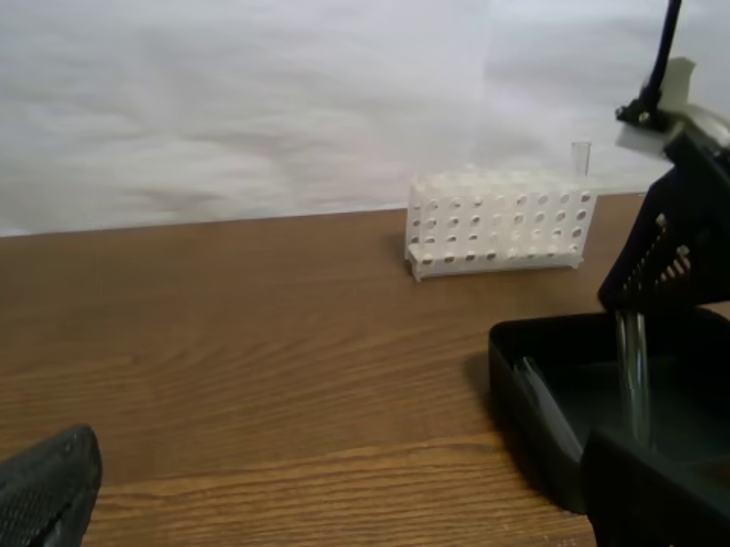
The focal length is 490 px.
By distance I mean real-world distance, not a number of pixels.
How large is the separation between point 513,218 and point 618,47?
305 millimetres

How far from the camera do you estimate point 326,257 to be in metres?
0.54

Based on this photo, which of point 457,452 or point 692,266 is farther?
point 457,452

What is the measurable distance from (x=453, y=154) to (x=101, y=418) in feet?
1.64

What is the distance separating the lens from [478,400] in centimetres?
35.4

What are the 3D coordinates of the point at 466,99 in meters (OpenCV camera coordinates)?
(0.122, -0.212, 0.607)

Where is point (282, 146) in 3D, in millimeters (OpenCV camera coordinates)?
(-100, -153, 589)

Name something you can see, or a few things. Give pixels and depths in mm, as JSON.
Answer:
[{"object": "tray", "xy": [683, 441], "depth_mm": 326}]

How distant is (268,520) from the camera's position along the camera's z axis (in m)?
0.27

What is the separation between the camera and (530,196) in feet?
1.58

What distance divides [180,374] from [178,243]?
0.23 m

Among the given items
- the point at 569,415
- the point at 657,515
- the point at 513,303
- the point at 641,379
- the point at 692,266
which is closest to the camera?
the point at 657,515

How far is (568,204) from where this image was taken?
0.49 metres

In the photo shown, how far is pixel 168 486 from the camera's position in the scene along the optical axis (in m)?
0.28

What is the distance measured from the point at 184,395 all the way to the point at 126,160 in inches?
13.24

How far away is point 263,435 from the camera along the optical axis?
0.32m

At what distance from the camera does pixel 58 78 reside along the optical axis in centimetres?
50.0

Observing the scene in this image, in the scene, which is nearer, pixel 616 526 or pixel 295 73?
pixel 616 526
